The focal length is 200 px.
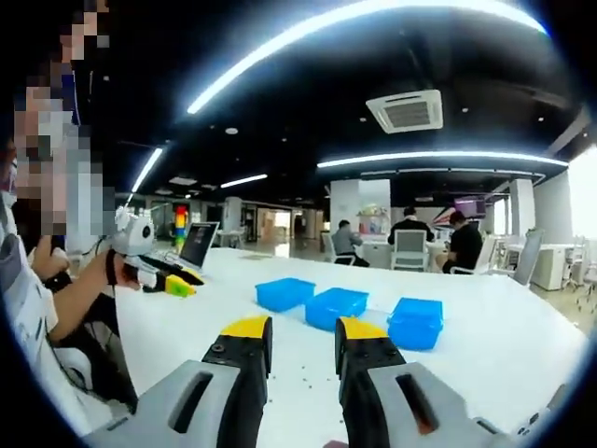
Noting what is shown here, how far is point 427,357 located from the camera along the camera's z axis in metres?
0.25

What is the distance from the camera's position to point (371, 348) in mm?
75

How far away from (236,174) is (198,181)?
120.0 cm

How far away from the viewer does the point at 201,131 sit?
2.96 m

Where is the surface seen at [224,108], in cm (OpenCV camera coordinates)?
(-117.6, -175.4, 241.3)

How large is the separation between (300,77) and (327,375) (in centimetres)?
252.9

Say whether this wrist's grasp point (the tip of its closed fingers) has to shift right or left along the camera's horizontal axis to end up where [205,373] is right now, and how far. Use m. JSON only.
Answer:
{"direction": "left", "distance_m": 0.044}

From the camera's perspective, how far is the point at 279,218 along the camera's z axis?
480.6 cm

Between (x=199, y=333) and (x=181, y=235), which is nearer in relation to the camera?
(x=199, y=333)

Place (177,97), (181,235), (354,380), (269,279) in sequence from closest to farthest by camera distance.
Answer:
(354,380) → (269,279) → (181,235) → (177,97)

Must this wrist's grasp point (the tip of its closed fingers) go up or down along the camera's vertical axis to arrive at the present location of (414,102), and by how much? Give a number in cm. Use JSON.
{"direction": "up", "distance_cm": 149.0}

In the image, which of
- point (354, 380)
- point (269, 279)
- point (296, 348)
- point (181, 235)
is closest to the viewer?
point (354, 380)

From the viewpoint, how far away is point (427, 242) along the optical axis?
7.325 feet

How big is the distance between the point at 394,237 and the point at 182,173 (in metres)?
5.45

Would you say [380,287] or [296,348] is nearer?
[296,348]

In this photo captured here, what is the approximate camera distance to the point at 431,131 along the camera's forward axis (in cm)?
247.3

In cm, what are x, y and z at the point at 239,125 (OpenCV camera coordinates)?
(-107.5, -169.4, 290.9)

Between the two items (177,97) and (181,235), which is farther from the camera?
(177,97)

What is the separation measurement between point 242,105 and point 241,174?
272.4cm

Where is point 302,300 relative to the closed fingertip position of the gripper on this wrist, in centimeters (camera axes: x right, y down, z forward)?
(-1.2, 17.3, 44.9)

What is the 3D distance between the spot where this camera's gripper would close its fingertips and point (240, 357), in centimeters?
7.5

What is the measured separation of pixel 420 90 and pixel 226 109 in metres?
2.63

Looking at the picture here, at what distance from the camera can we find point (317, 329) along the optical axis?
418 mm

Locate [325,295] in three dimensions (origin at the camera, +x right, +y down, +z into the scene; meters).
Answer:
(0.064, 0.200, 0.539)

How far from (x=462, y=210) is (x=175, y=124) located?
491.6cm

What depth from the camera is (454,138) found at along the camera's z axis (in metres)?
2.46

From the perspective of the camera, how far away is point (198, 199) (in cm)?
507.6
